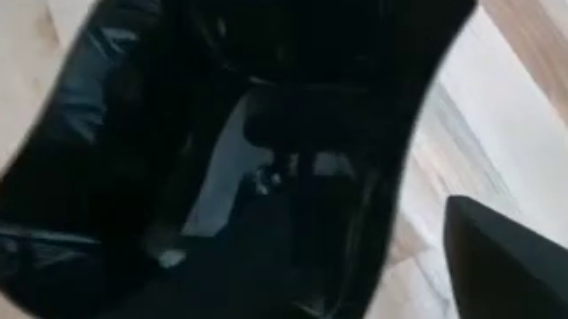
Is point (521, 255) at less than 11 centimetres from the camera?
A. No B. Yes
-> B
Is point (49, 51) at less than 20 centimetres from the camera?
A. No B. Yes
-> A
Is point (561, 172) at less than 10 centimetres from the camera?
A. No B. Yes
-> A
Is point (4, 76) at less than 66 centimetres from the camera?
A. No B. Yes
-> B
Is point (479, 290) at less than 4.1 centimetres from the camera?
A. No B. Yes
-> A
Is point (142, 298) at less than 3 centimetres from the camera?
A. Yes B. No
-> B
